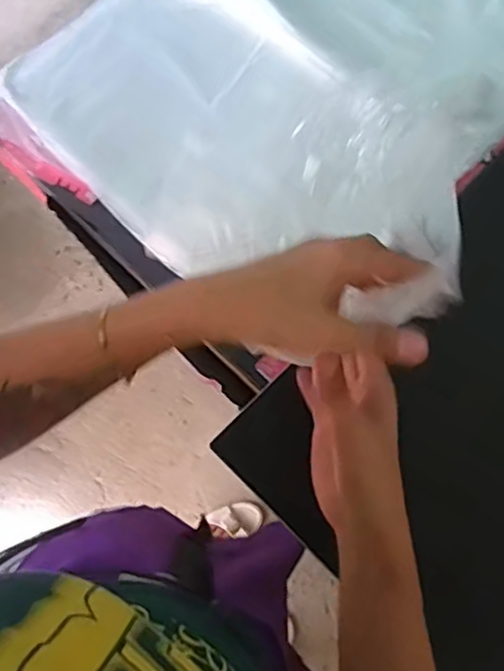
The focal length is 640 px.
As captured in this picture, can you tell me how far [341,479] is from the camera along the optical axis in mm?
418

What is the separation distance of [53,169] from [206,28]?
0.222 metres

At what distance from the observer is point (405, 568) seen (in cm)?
40.9

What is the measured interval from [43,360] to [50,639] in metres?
0.171

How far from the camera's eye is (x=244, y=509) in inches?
56.23

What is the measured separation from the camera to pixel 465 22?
0.694m

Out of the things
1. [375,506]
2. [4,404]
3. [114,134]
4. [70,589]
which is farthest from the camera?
[114,134]

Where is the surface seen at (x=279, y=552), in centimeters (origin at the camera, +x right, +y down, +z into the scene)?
(3.0, 23.1, 68.4)

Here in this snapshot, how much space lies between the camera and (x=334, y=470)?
16.48 inches

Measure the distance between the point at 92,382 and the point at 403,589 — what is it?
0.767 feet

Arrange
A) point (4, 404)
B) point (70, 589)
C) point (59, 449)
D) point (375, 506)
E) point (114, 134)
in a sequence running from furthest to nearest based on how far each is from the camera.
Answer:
point (59, 449) > point (114, 134) > point (375, 506) > point (4, 404) > point (70, 589)

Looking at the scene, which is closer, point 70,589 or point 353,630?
point 70,589

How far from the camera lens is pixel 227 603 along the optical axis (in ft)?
1.627

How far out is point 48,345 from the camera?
378 mm

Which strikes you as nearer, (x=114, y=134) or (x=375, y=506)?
(x=375, y=506)

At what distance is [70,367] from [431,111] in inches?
13.12

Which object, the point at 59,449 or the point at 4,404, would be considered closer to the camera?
the point at 4,404

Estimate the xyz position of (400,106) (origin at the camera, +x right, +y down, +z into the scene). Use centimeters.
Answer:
(12.5, -19.2, 52.3)

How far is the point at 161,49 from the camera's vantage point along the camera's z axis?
0.669 m

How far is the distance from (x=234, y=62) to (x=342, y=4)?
6.14 inches

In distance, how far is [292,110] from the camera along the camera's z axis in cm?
62.3

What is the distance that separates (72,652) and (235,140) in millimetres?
467

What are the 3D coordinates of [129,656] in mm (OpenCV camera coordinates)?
(-50, 131, 267)
